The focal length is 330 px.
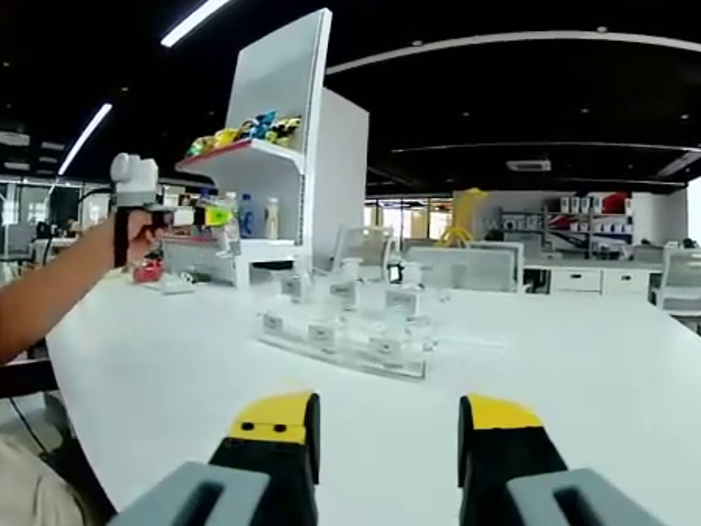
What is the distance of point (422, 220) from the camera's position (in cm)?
519.7

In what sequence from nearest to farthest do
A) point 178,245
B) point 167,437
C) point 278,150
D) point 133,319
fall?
point 167,437 < point 133,319 < point 278,150 < point 178,245

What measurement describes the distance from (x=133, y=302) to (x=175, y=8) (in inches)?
107.36

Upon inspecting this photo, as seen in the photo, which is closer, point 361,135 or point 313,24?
point 313,24

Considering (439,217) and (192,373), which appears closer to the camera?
(192,373)

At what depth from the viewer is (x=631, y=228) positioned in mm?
3777

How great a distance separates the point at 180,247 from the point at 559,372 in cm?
148.1

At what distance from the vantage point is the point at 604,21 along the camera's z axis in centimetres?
153.4

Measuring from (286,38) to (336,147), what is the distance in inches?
83.74

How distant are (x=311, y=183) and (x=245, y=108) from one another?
2.303 ft

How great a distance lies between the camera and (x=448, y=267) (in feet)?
4.310

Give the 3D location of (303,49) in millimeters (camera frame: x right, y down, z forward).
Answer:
(-263, -1041, 1362)

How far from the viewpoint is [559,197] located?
448.9 centimetres

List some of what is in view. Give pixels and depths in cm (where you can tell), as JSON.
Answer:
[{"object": "shelf", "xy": [286, 167], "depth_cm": 135.6}, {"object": "clear rack", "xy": [348, 336]}]

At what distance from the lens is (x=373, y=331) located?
495mm

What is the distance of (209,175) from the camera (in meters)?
1.566

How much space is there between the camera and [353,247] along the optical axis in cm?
233.0

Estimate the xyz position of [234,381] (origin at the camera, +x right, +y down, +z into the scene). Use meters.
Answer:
(-0.161, 0.163, 0.412)
